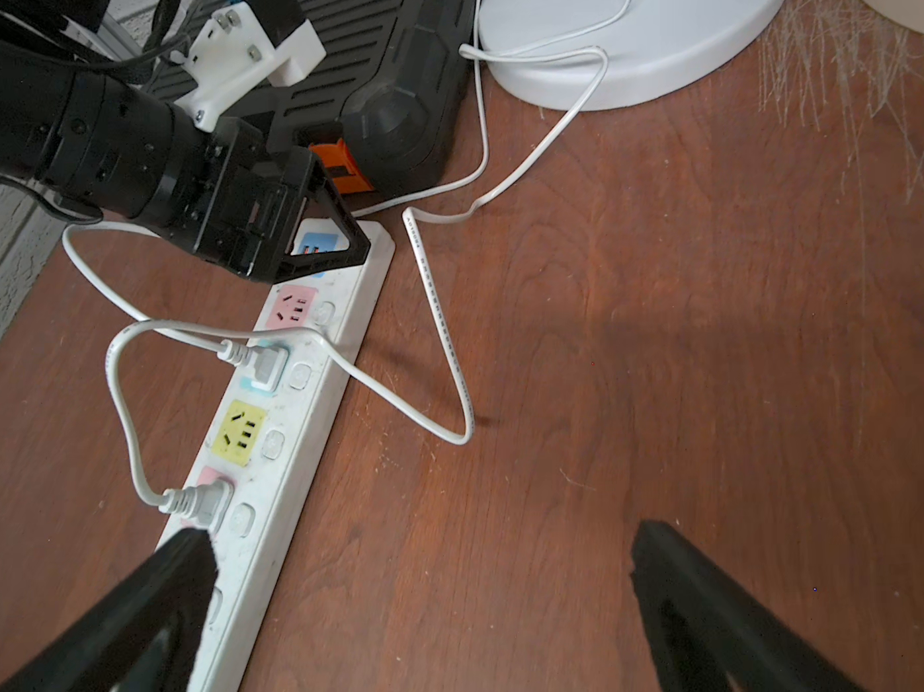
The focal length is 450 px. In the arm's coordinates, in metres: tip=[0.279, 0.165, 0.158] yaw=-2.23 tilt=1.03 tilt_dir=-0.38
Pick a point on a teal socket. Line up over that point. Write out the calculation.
Teal socket: at (254, 383)
Where the gripper would land: (556, 562)
Error right in the image ≈ -0.171 m
Error up in the image ≈ 0.092 m
Image right, in the arm's axes = (cos(yaw), sin(yaw)) = (cos(-2.23), sin(-2.23)) = (-0.612, -0.790)
Image up, in the arm's axes = (-sin(yaw), cos(yaw)) = (0.790, -0.612)
Move = error right × image right + error up × image up = -0.171 × (-0.612, -0.790) + 0.092 × (0.790, -0.612) = (0.177, 0.079) m
Goal = tip + move = (0.279, 0.165) + (0.177, 0.079) = (0.456, 0.244) m
Distance to move = √(0.177² + 0.079²) = 0.194 m
Lined up before moving (within 0.02 m)? 0.194 ≥ 0.02, so no
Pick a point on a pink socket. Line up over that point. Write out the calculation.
Pink socket: at (209, 476)
Where the gripper would land: (556, 562)
Error right in the image ≈ -0.198 m
Error up in the image ≈ 0.041 m
Image right, in the arm's axes = (cos(yaw), sin(yaw)) = (cos(-2.23), sin(-2.23)) = (-0.612, -0.790)
Image up, in the arm's axes = (-sin(yaw), cos(yaw)) = (0.790, -0.612)
Move = error right × image right + error up × image up = -0.198 × (-0.612, -0.790) + 0.041 × (0.790, -0.612) = (0.154, 0.131) m
Goal = tip + move = (0.279, 0.165) + (0.154, 0.131) = (0.433, 0.296) m
Distance to move = √(0.154² + 0.131²) = 0.202 m
Lined up before moving (within 0.02 m)? 0.202 ≥ 0.02, so no
